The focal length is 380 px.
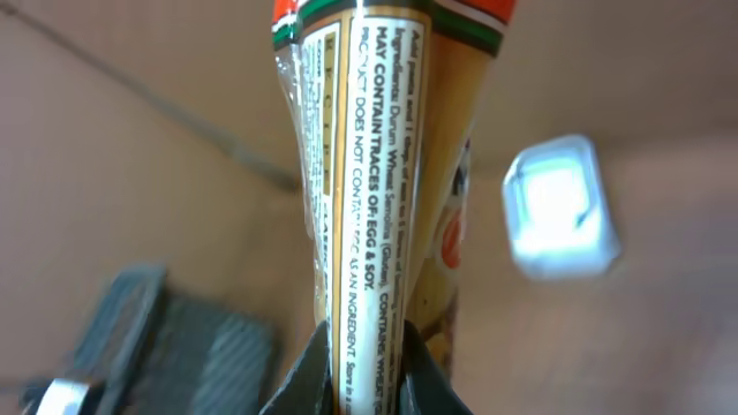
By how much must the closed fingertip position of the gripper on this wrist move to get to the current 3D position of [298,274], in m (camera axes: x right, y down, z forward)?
(-0.145, 0.114, 0.710)

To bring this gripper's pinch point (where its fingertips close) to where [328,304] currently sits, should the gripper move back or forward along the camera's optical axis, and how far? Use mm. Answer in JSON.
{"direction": "back", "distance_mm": 31}

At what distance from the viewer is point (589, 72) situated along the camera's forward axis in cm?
36.5

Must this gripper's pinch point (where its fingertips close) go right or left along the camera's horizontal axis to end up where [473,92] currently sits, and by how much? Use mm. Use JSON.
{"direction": "right", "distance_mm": 22}

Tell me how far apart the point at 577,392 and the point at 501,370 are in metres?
0.083

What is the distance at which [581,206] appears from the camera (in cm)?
45.6

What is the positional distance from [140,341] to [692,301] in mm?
671

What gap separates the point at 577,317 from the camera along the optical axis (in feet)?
1.379

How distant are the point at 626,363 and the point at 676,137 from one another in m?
0.247

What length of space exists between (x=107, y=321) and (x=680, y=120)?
33.18 inches

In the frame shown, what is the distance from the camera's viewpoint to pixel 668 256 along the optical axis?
1.290 feet

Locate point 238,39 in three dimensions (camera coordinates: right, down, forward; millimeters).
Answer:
(-184, -240, 538)

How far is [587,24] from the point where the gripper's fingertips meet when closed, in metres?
0.358

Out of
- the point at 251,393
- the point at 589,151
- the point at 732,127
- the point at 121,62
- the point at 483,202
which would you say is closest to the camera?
the point at 732,127

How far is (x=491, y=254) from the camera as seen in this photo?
20.85 inches

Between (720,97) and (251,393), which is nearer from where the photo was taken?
(720,97)

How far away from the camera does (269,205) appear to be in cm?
105.0

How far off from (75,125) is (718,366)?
105.9 centimetres

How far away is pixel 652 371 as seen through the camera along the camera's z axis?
35.7cm

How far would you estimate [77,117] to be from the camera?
76.5cm

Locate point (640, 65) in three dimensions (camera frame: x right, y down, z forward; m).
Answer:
(0.254, -0.130, 0.342)

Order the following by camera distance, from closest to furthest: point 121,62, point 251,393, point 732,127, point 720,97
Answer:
point 720,97
point 732,127
point 251,393
point 121,62

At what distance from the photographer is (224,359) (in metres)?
0.624

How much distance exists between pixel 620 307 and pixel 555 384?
109 millimetres

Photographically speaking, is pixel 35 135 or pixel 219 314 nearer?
pixel 219 314

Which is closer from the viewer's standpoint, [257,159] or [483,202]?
[483,202]

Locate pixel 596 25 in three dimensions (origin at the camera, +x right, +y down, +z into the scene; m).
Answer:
(0.202, -0.157, 0.323)
